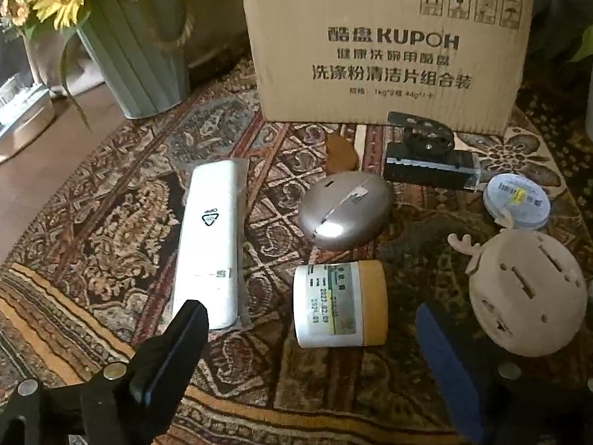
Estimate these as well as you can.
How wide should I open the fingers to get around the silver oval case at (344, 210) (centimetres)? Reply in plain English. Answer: 5.5 cm
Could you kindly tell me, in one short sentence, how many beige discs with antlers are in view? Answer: There is one beige disc with antlers in view.
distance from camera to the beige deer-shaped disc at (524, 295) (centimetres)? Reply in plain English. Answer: Approximately 13.0 cm.
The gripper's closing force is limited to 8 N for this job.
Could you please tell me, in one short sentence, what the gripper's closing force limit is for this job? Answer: The gripper's closing force limit is 8 N.
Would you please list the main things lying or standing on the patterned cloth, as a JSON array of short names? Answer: ["cardboard box", "long white object", "silver oval object", "white and orange-yellow jar", "black object with a clip-like top", "small round labelled container", "beige disc with antlers"]
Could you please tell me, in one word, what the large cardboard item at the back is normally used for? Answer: Packaging
